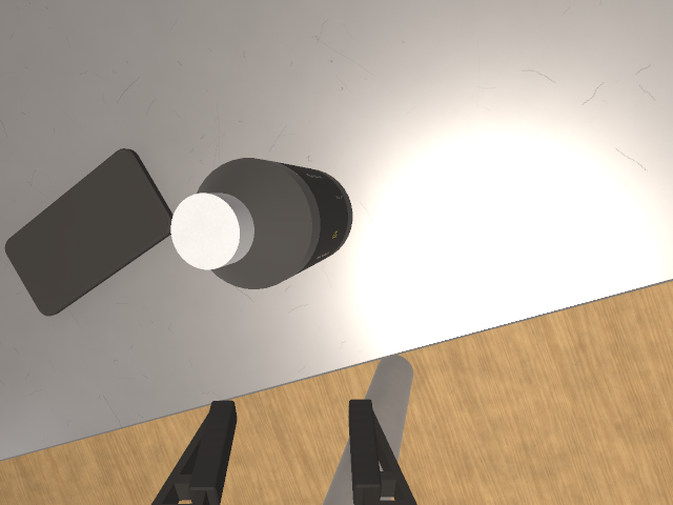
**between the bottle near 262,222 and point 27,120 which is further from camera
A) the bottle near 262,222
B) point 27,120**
B)

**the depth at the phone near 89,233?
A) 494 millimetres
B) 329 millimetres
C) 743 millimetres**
B)

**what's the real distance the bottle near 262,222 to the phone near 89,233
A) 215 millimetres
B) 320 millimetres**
A)

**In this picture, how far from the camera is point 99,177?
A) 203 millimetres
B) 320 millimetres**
B)

